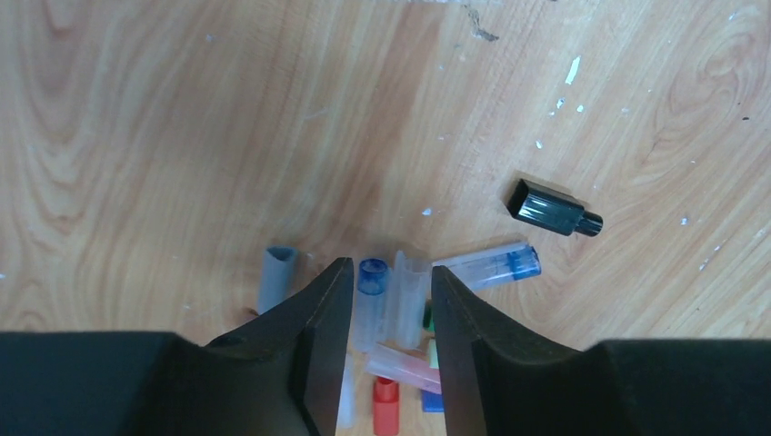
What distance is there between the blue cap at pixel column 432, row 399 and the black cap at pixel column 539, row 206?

Straight-line distance, the blue cap at pixel column 432, row 399 to the black cap at pixel column 539, row 206: 10.7 cm.

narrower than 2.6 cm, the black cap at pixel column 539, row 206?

yes

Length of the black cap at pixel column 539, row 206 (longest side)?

The true length of the black cap at pixel column 539, row 206, not its pixel size, is 3.5 cm.

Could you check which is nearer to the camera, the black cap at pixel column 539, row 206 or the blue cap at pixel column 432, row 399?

Of the black cap at pixel column 539, row 206 and the blue cap at pixel column 432, row 399, the one in front from the camera's view is the black cap.

